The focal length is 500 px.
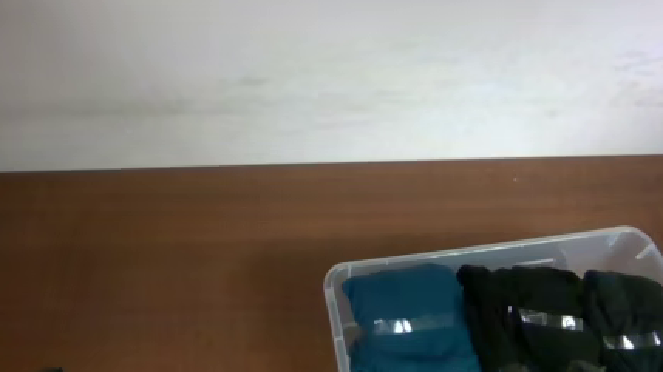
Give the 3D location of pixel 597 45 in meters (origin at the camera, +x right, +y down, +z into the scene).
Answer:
(0.359, -0.189, 0.693)

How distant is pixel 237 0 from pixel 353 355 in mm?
434

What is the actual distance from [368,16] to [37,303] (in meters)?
0.586

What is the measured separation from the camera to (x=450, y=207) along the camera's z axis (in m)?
0.792

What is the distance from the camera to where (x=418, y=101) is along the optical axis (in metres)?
0.754

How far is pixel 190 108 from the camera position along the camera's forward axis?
0.740m

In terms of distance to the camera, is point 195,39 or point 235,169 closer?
point 195,39

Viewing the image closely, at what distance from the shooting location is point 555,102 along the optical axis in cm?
77.3

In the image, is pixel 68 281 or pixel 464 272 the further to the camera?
pixel 68 281

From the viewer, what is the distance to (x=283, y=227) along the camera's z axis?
0.760 meters

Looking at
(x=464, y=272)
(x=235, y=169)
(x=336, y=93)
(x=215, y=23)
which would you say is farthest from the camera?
(x=235, y=169)

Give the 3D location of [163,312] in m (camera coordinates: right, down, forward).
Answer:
(-0.228, 0.172, 0.665)

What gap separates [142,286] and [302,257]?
0.227 metres

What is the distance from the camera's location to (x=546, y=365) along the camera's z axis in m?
0.474

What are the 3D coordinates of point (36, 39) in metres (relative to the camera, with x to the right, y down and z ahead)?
(-0.377, -0.187, 0.638)

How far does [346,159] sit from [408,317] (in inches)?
15.27

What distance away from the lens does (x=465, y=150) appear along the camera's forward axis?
846mm

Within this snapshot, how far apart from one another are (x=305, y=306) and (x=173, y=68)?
369mm

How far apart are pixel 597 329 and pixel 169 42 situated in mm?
600

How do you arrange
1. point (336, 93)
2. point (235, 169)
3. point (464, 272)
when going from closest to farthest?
1. point (464, 272)
2. point (336, 93)
3. point (235, 169)

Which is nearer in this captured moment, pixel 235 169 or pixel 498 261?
pixel 498 261

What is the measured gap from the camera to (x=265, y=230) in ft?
2.482

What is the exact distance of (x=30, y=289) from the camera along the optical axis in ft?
2.239
